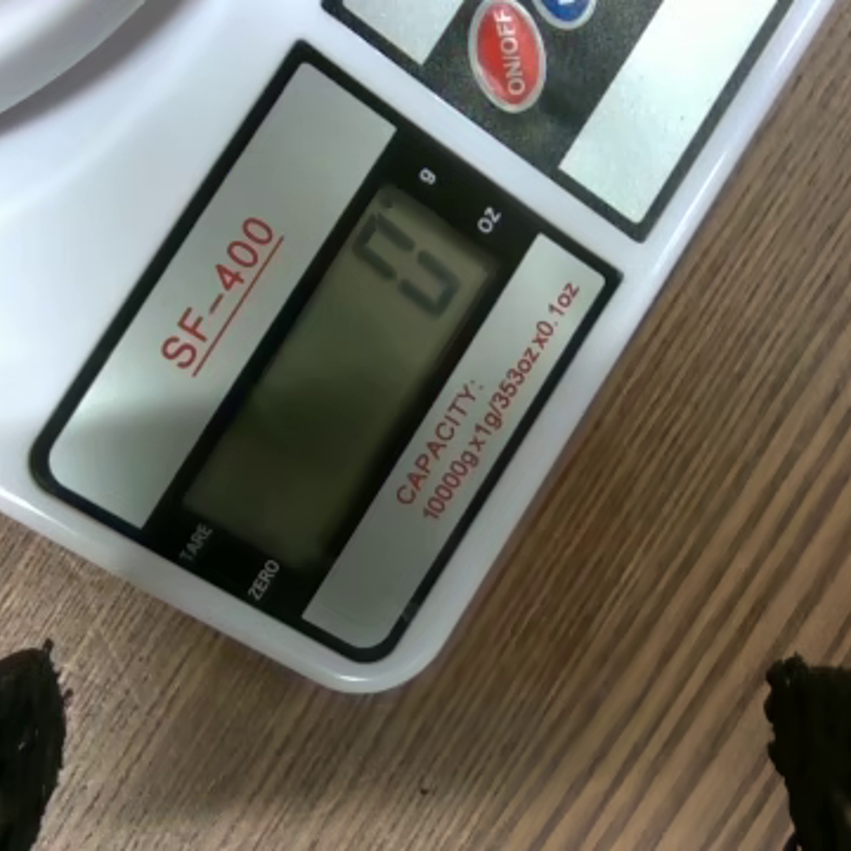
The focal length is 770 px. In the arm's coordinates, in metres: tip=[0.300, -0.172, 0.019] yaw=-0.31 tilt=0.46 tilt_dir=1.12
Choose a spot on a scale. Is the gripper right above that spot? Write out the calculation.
Scale: pixel (232, 308)
Spot straight below the gripper: (424, 660)
Offset right in the picture ≈ -0.026 m
Offset up in the picture ≈ 0.049 m
Picture right, in the arm's axes = (cos(yaw), sin(yaw)) = (cos(-0.31), sin(-0.31)) = (0.952, -0.305)
Picture up, in the arm's axes = (-sin(yaw), cos(yaw)) = (0.305, 0.952)
Move = offset right × picture right + offset up × picture up = -0.026 × (0.952, -0.305) + 0.049 × (0.305, 0.952) = (-0.010, 0.055) m
Goal = tip + move = (0.300, -0.172) + (-0.010, 0.055) = (0.290, -0.117) m
Length of the move = √((-0.010)² + 0.055²) = 0.056 m
Lined up (within 0.02 m)? 0.056 ≥ 0.02, so no
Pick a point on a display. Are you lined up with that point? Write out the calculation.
Display: pixel (284, 481)
Spot straight below the gripper: (424, 660)
Offset right in the picture ≈ -0.019 m
Offset up in the picture ≈ 0.026 m
Picture right, in the arm's axes = (cos(yaw), sin(yaw)) = (cos(-0.31), sin(-0.31)) = (0.952, -0.305)
Picture up, in the arm's axes = (-sin(yaw), cos(yaw)) = (0.305, 0.952)
Move = offset right × picture right + offset up × picture up = -0.019 × (0.952, -0.305) + 0.026 × (0.305, 0.952) = (-0.010, 0.031) m
Goal = tip + move = (0.300, -0.172) + (-0.010, 0.031) = (0.290, -0.141) m
Length of the move = √((-0.010)² + 0.031²) = 0.033 m
Lined up (within 0.02 m)? 0.033 ≥ 0.02, so no
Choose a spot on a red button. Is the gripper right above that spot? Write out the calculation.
Red button: pixel (507, 46)
Spot straight below the gripper: (424, 660)
Offset right in the picture ≈ 0.011 m
Offset up in the picture ≈ 0.087 m
Picture right, in the arm's axes = (cos(yaw), sin(yaw)) = (cos(-0.31), sin(-0.31)) = (0.952, -0.305)
Picture up, in the arm's axes = (-sin(yaw), cos(yaw)) = (0.305, 0.952)
Move = offset right × picture right + offset up × picture up = 0.011 × (0.952, -0.305) + 0.087 × (0.305, 0.952) = (0.037, 0.079) m
Goal = tip + move = (0.300, -0.172) + (0.037, 0.079) = (0.337, -0.093) m
Length of the move = √(0.037² + 0.079²) = 0.087 m
Lined up (within 0.02 m)? 0.087 ≥ 0.02, so no
